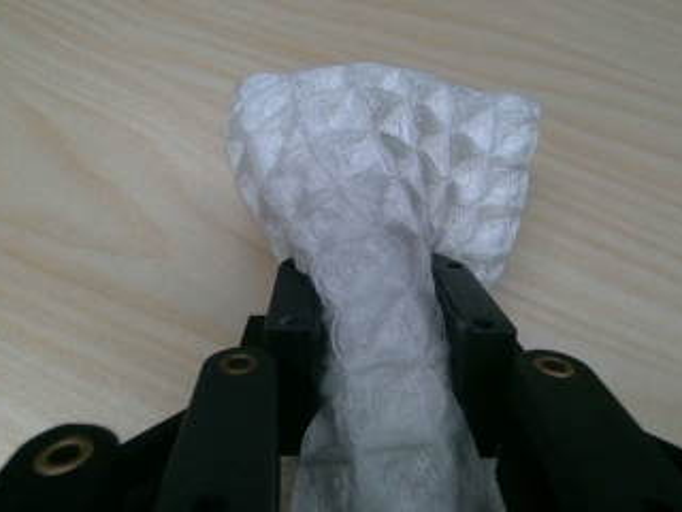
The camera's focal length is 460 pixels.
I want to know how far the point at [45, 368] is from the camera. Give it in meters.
0.104

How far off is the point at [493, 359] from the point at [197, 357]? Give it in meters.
0.068

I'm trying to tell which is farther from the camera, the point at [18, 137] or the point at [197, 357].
point at [18, 137]

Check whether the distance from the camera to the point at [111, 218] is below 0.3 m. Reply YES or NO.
YES

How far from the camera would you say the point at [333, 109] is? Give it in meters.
0.097

